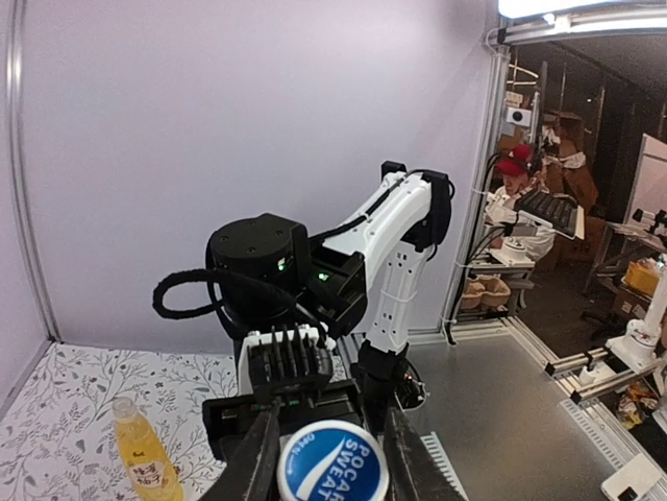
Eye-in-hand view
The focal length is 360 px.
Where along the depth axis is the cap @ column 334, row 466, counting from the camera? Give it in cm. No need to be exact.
8 centimeters

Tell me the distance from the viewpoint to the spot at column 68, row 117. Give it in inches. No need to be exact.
22 inches

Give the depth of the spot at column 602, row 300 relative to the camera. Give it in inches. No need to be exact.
111 inches

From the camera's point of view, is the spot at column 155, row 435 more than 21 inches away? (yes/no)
no

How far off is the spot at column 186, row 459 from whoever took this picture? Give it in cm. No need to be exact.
48 centimeters

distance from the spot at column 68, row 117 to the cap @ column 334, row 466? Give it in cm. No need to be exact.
78 centimeters

